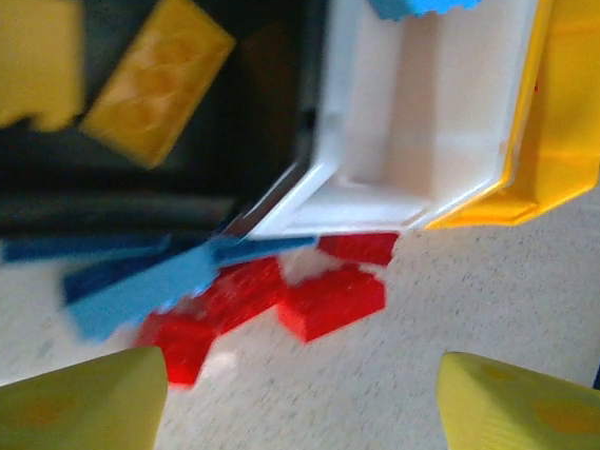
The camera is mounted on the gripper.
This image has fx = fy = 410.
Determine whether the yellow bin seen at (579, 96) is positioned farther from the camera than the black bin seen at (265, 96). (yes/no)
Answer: Yes
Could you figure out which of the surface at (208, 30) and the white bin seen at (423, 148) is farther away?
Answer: white bin seen at (423, 148)
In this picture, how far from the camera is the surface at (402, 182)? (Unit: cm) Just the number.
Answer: 25.9
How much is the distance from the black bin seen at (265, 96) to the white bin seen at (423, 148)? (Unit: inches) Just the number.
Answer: 4.8
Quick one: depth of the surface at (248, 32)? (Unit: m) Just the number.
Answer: 0.169
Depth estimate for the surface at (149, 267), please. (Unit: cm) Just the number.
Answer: 17.7
